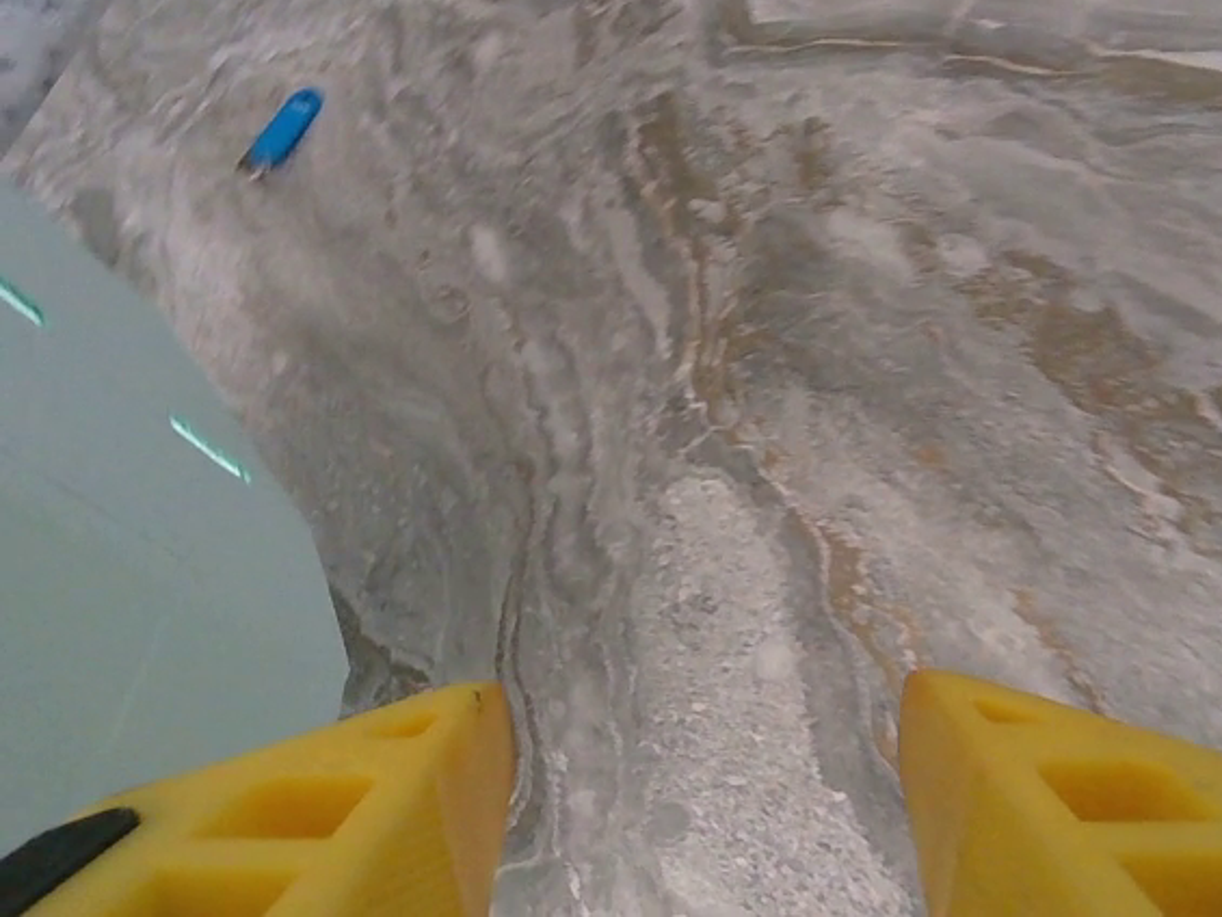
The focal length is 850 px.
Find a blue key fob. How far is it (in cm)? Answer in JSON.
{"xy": [282, 137], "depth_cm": 42.5}
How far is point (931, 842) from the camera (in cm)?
8.5
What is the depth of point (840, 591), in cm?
24.4
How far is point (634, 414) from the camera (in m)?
0.292
